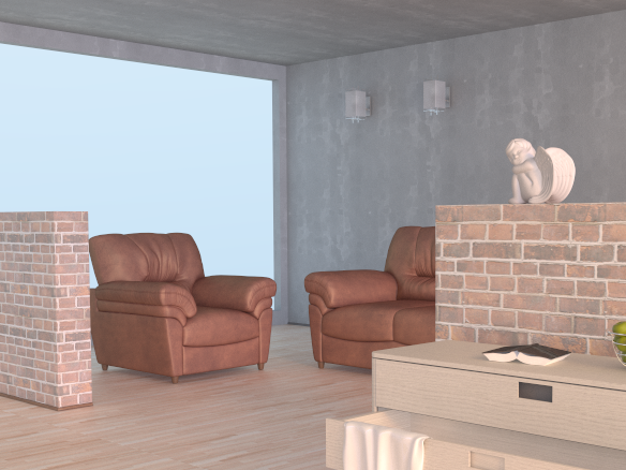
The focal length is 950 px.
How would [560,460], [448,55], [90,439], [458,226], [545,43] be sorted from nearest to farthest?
[560,460] < [458,226] < [90,439] < [545,43] < [448,55]

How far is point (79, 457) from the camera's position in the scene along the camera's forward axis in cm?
408

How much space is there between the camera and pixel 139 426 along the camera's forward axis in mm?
4680

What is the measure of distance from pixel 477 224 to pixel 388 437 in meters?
0.90

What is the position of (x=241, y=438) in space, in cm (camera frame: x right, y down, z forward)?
(-33, 94, 439)

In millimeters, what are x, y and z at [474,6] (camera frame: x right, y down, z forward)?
(1116, -1570, 6591)

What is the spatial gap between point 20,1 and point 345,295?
2.93 m

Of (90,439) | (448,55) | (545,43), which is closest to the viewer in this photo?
(90,439)

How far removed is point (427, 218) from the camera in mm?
7949

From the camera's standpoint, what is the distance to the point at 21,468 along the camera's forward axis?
392 cm

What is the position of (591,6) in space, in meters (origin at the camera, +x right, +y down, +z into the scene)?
(1.92, -1.57, 6.56)

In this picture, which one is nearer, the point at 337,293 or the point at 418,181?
the point at 337,293

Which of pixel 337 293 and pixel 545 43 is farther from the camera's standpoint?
pixel 545 43

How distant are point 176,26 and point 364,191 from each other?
2209 millimetres

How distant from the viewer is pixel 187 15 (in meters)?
6.96

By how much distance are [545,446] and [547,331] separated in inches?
18.3

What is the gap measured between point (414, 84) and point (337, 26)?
3.44 feet

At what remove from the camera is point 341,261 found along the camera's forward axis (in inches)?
342

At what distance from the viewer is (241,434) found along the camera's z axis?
4.48 metres

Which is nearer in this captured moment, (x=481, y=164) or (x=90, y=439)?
(x=90, y=439)

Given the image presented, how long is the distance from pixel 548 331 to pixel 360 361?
329 cm

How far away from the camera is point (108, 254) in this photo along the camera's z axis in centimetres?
637

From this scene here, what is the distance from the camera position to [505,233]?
119 inches
